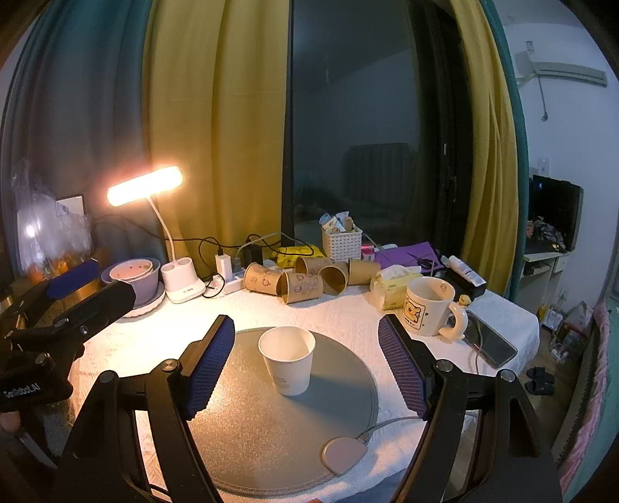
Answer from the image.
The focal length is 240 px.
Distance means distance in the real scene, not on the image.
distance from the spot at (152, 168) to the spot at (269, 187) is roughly 0.301 m
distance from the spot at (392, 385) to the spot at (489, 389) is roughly 0.288 m
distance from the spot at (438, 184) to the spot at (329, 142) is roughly 0.601 m
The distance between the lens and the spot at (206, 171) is 0.552 m.
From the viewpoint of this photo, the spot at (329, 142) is 0.818 m away.
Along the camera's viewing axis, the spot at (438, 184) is 1.012 m out.
